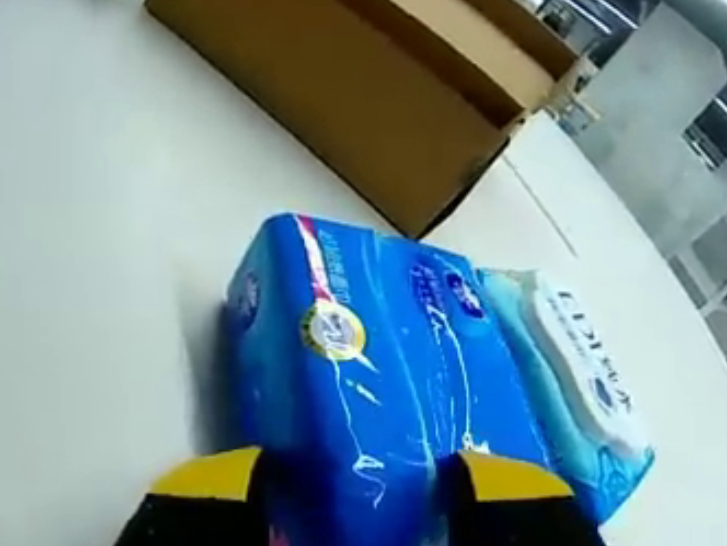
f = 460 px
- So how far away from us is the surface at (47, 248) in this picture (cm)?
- about 14.7 cm
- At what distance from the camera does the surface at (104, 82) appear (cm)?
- about 22.4 cm
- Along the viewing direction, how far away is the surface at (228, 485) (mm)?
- about 89 mm
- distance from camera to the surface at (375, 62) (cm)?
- about 26.0 cm
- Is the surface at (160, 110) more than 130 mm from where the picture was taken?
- yes
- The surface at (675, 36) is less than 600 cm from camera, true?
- yes
